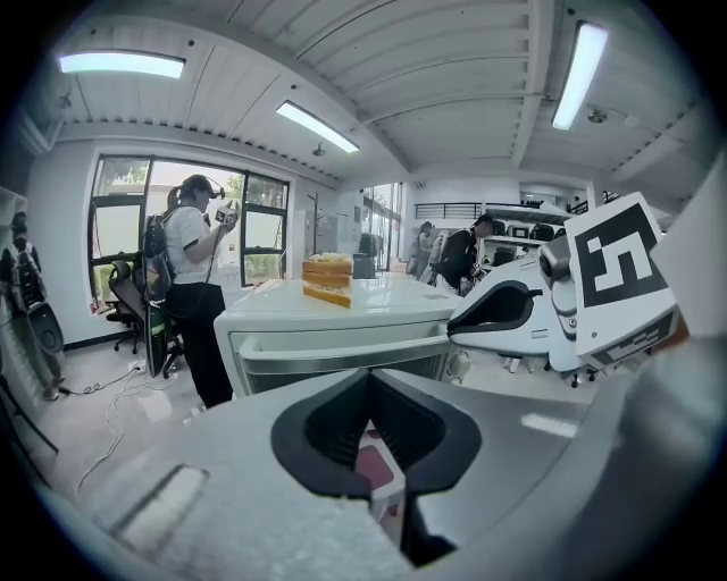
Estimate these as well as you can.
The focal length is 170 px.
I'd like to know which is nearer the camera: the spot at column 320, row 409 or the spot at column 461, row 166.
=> spot at column 320, row 409
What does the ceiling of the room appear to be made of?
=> The ceiling appears to be made of white-painted corrugated metal.
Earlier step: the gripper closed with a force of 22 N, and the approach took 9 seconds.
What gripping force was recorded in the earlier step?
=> The recorded gripping force was 22 N.
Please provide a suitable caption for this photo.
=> A wrist-level fisheye view shows a gripper facing a white appliance-like unit in a bright workspace where several people are standing.
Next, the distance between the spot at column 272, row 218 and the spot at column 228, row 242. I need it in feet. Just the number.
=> 3.3
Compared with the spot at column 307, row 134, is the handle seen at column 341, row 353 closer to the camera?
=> yes
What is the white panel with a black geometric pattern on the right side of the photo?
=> It is a square visual marker, of the kind cameras use for tracking.
